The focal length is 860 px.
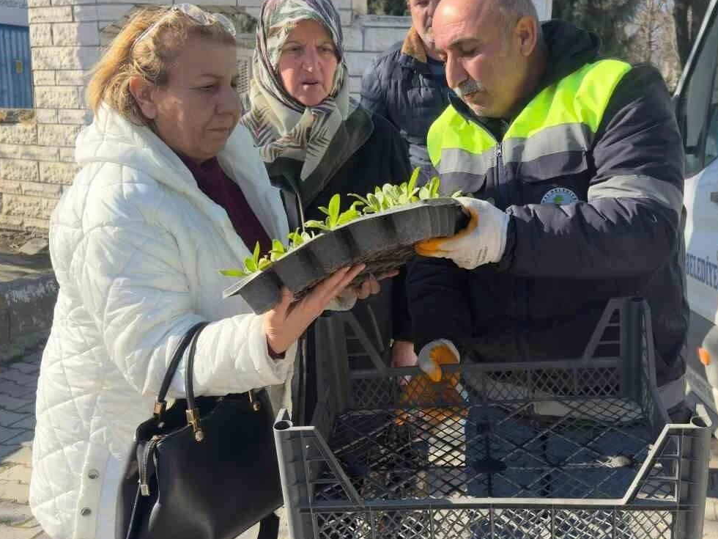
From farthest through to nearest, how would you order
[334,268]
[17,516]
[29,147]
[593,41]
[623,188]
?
[29,147]
[17,516]
[593,41]
[623,188]
[334,268]

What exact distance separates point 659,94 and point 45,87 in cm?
727

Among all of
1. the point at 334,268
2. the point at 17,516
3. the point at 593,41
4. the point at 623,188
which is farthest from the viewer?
the point at 17,516

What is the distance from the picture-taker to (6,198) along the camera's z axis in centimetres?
839

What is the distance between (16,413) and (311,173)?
127 inches

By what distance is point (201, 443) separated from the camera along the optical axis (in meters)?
1.71

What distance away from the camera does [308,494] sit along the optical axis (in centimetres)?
135

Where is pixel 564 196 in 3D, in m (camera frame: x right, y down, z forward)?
(0.43, -0.15, 1.76)

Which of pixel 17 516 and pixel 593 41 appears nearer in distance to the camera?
pixel 593 41

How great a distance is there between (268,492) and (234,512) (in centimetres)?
11

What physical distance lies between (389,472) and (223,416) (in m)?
0.44

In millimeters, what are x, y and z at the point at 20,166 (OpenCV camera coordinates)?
(-3136, -956, 8222)

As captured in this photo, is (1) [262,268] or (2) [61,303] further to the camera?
(2) [61,303]

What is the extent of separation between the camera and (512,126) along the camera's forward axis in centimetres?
184

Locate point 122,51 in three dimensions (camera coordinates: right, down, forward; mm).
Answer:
(-488, -452, 1814)

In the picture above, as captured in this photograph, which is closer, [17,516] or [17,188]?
[17,516]

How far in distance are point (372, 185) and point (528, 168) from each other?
1.99 ft

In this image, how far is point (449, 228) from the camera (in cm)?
135

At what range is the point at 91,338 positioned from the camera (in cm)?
181

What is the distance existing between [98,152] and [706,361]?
234 cm

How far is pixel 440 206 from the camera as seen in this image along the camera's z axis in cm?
130

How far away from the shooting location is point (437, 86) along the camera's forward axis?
11.2 feet

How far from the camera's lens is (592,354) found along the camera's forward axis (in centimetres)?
179
